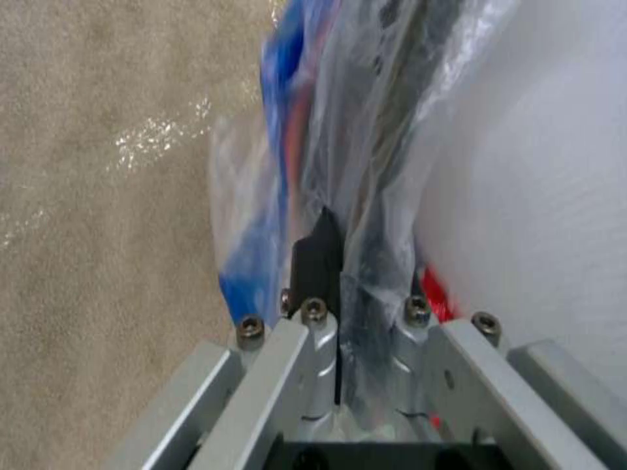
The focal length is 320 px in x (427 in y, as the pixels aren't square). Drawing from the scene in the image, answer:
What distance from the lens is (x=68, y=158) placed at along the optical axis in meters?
0.381

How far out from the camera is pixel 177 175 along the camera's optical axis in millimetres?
429

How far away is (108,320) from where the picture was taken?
383mm

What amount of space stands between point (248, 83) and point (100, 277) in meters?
0.281

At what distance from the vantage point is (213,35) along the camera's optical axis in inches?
18.39

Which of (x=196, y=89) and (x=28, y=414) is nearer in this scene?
(x=28, y=414)

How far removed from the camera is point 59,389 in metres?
0.359

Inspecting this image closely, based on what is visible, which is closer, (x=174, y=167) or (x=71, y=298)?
(x=71, y=298)

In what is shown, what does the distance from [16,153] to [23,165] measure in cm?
1.2

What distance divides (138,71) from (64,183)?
140 mm

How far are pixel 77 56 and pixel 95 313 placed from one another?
0.784 feet

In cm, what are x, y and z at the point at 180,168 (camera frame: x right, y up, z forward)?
(-17.8, 6.7, 43.2)

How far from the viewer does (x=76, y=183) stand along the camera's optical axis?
38.2 centimetres

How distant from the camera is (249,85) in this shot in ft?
1.585

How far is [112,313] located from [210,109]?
0.237 meters

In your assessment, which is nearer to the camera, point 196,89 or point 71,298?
point 71,298

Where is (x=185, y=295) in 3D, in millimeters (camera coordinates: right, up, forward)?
(-167, -60, 422)

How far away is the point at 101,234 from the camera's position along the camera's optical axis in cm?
38.8

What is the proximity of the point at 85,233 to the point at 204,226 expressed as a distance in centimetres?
13.7

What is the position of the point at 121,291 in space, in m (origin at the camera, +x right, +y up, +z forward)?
(-0.233, -0.053, 0.391)

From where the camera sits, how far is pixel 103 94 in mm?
403
